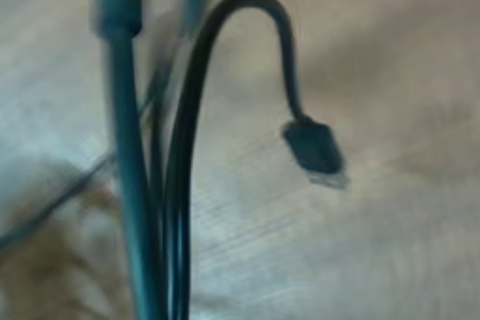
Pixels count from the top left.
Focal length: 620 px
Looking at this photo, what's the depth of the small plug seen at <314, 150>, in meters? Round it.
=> 0.23m
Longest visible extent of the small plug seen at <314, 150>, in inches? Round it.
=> 1in
